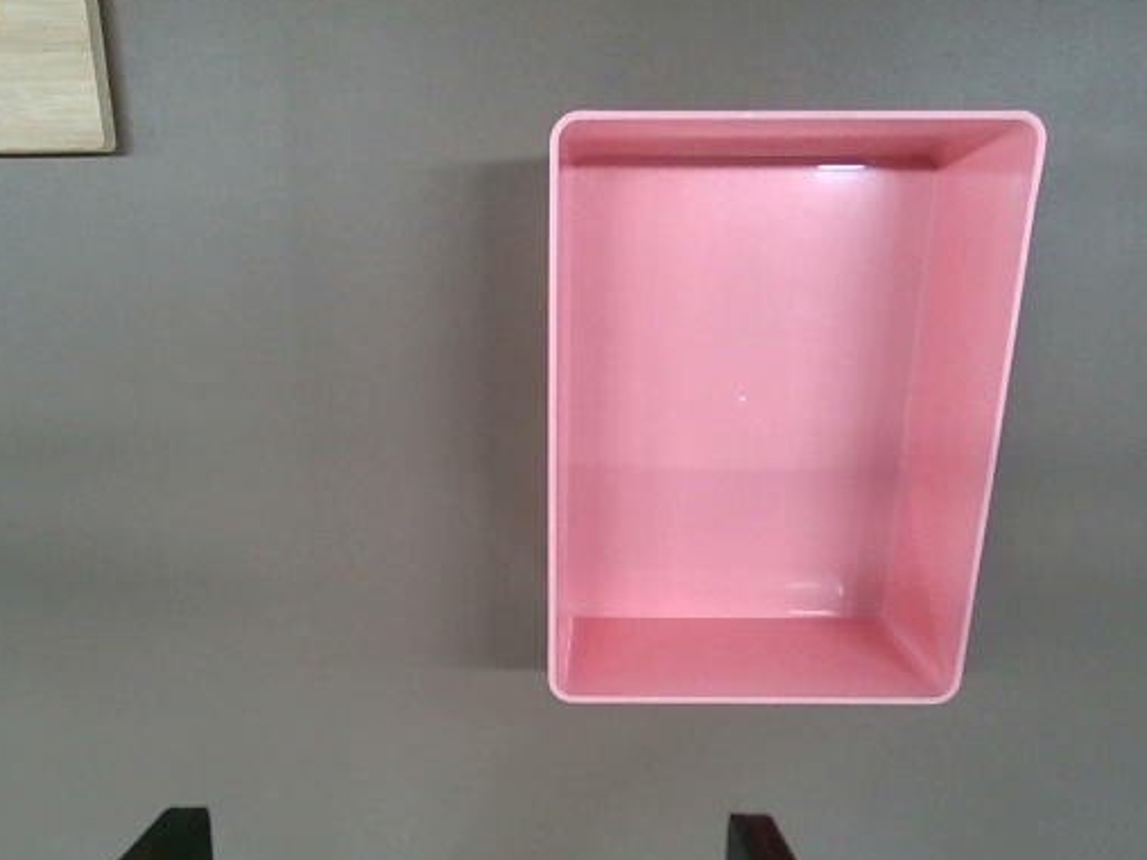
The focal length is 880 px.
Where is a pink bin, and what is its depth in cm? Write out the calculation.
Pixel: (786, 288)
Opposite edges: (550, 408), (1001, 408)
Size in pixels = 1001 - 550 = 451 px
Physical size ≈ 25.7 cm
Depth = focal length · physical size / size in pixels = 880 · 25.7 / 451 = 50.1 cm
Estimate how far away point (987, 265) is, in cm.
46.6
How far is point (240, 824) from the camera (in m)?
0.664
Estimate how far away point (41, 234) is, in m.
0.540
